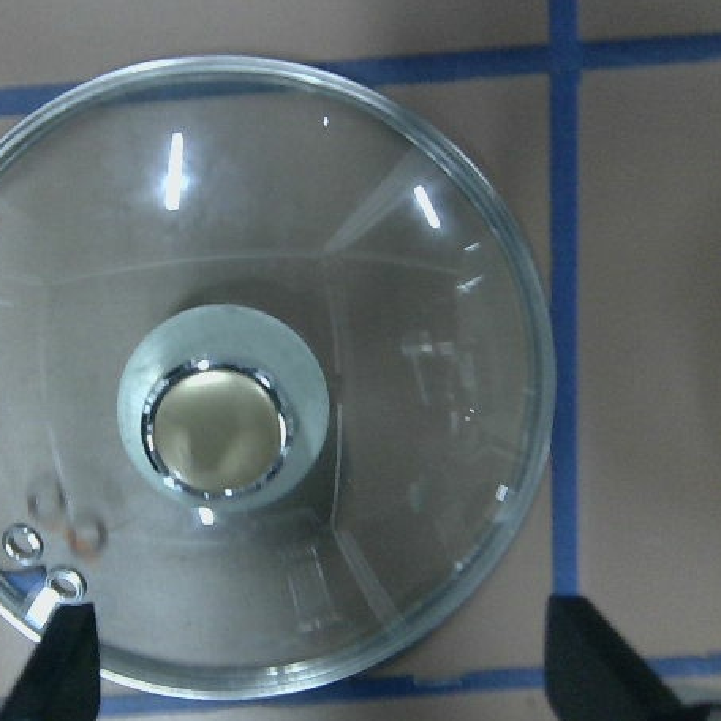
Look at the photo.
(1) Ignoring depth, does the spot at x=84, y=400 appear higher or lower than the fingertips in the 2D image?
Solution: Higher.
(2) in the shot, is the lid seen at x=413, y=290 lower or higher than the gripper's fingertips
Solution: Higher.
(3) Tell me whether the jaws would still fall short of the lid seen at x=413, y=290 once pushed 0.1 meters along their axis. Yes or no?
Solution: Yes.
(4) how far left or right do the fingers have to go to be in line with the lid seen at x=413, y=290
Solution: Right 46 millimeters.
